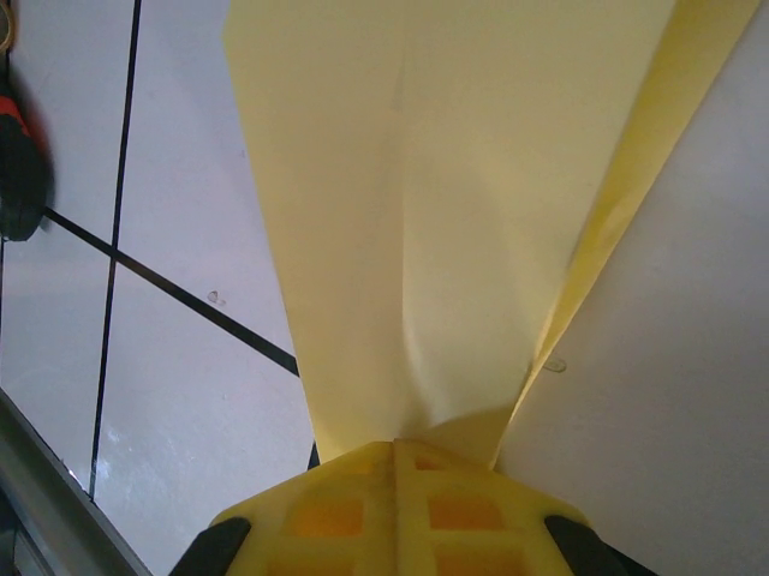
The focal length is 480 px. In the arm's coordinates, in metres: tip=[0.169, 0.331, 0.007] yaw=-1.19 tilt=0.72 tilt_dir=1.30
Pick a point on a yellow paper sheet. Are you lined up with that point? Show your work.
Yellow paper sheet: pixel (434, 138)
Where the gripper would land if lowered straight down: (402, 462)
Gap right in the image ≈ 0.010 m
Gap up in the image ≈ 0.063 m
Image right, in the arm's axes = (cos(yaw), sin(yaw)) = (cos(-1.19), sin(-1.19)) = (0.372, -0.928)
Image up, in the arm's axes = (-sin(yaw), cos(yaw)) = (0.928, 0.372)
Move = gap right × image right + gap up × image up = 0.010 × (0.372, -0.928) + 0.063 × (0.928, 0.372) = (0.062, 0.014) m
Goal = tip + move = (0.169, 0.331) + (0.062, 0.014) = (0.231, 0.345) m
Length of the move = √(0.062² + 0.014²) = 0.064 m
Lined up (within 0.02 m)? 0.064 ≥ 0.02, so no
